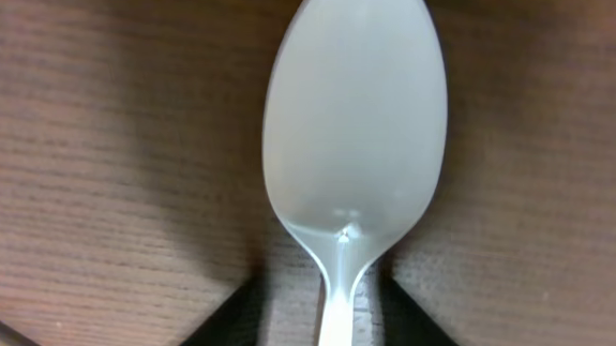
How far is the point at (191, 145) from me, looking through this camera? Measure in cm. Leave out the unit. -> 7.8
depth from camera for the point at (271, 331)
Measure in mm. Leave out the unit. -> 106
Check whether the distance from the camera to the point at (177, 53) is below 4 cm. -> No.
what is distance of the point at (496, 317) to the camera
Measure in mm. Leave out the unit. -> 101
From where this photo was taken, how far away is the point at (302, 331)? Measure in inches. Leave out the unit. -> 4.2
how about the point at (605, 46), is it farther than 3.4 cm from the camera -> Yes.
